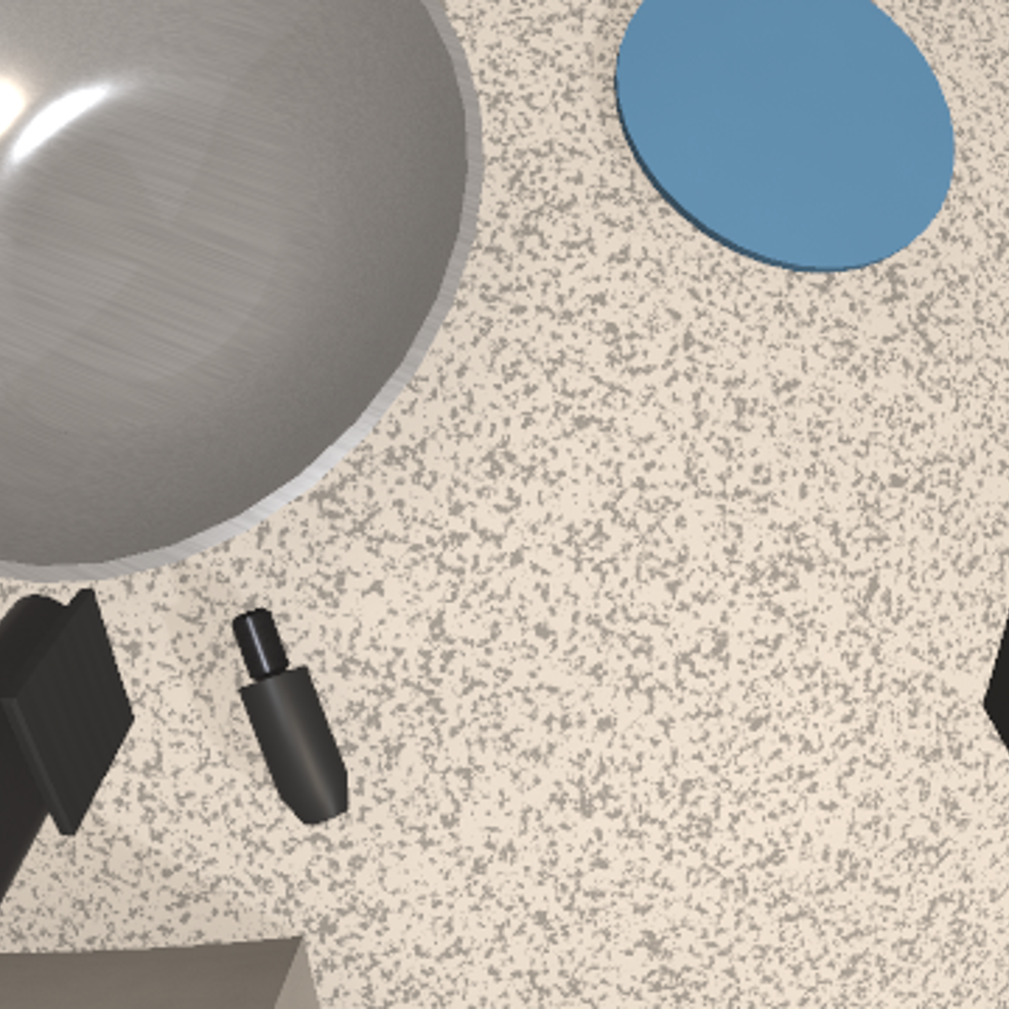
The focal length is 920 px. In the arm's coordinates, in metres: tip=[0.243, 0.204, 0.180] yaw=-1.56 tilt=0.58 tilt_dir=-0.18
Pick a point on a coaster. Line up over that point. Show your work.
Coaster: pixel (786, 127)
Spot straight below the gripper: (505, 630)
Offset right in the picture ≈ 0.069 m
Offset up in the picture ≈ 0.119 m
Picture right, in the arm's axes = (cos(yaw), sin(yaw)) = (cos(-1.56), sin(-1.56)) = (0.011, -1.000)
Picture up, in the arm's axes = (-sin(yaw), cos(yaw)) = (1.000, 0.011)
Move = offset right × picture right + offset up × picture up = 0.069 × (0.011, -1.000) + 0.119 × (1.000, 0.011) = (0.120, -0.068) m
Goal = tip + move = (0.243, 0.204) + (0.120, -0.068) = (0.363, 0.136) m
Length of the move = √(0.120² + (-0.068)²) = 0.138 m
Lined up to begin with (within 0.02 m)? 0.138 ≥ 0.02, so no
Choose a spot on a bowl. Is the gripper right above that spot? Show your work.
Bowl: pixel (119, 264)
Spot straight below the gripper: (505, 630)
Offset right in the picture ≈ -0.087 m
Offset up in the picture ≈ 0.081 m
Picture right, in the arm's axes = (cos(yaw), sin(yaw)) = (cos(-1.56), sin(-1.56)) = (0.011, -1.000)
Picture up, in the arm's axes = (-sin(yaw), cos(yaw)) = (1.000, 0.011)
Move = offset right × picture right + offset up × picture up = -0.087 × (0.011, -1.000) + 0.081 × (1.000, 0.011) = (0.080, 0.088) m
Goal = tip + move = (0.243, 0.204) + (0.080, 0.088) = (0.323, 0.292) m
Length of the move = √(0.080² + 0.088²) = 0.119 m
Lined up (within 0.02 m)? 0.119 ≥ 0.02, so no
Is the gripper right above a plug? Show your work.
Plug: pixel (290, 724)
Spot straight below the gripper: (505, 630)
Offset right in the picture ≈ -0.044 m
Offset up in the picture ≈ -0.018 m
Picture right, in the arm's axes = (cos(yaw), sin(yaw)) = (cos(-1.56), sin(-1.56)) = (0.011, -1.000)
Picture up, in the arm's axes = (-sin(yaw), cos(yaw)) = (1.000, 0.011)
Move = offset right × picture right + offset up × picture up = -0.044 × (0.011, -1.000) + (-0.018) × (1.000, 0.011) = (-0.018, 0.044) m
Goal = tip + move = (0.243, 0.204) + (-0.018, 0.044) = (0.225, 0.248) m
Length of the move = √((-0.018)² + 0.044²) = 0.048 m
Lined up (within 0.02 m)? 0.048 ≥ 0.02, so no
